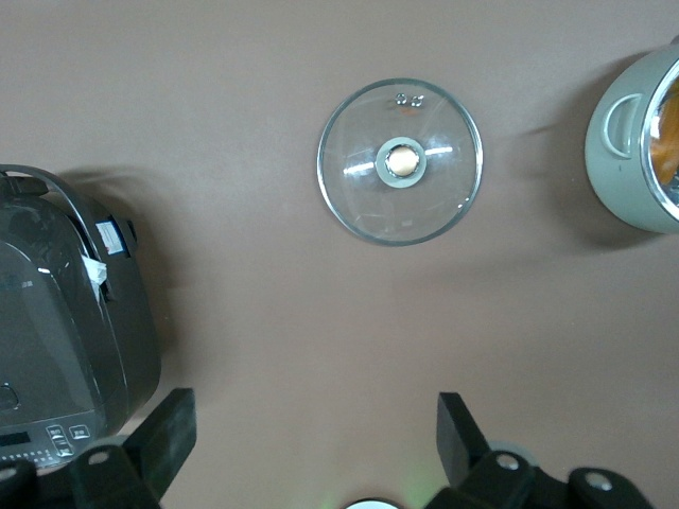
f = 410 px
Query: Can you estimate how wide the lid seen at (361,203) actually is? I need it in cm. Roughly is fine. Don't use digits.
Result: twenty-four centimetres
